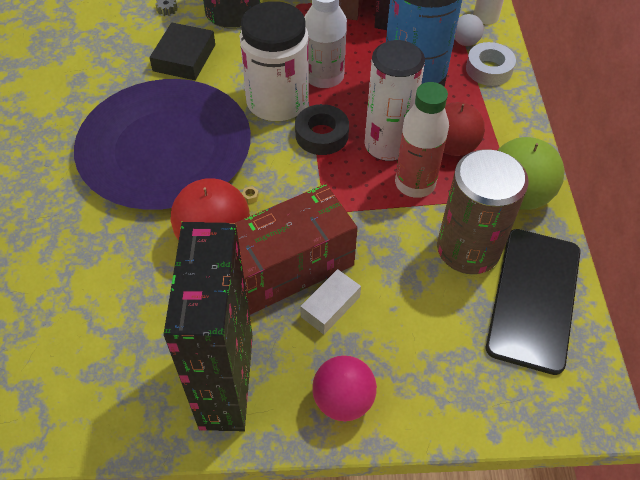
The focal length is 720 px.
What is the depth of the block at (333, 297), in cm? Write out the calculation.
True size: about 5.9 cm
Edge pixels: (309, 323), (351, 279)
Apparent size = sqrt((351 - 309)^2 + (323 - 279)^2) = 61 px
Distance = focal length * true size / apparent size = 720 * 5.9 / 61 = 69.6 cm
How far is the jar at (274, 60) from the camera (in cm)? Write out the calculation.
True size: about 7.1 cm
Edge pixels: (242, 61), (307, 60)
Apparent size = sqrt((307 - 242)^2 + (61 - 60)^2) = 65 px
Distance = focal length * true size / apparent size = 720 * 7.1 / 65 = 78.6 cm
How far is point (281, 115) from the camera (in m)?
0.830
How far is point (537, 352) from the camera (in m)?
0.670
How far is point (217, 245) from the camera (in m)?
0.522
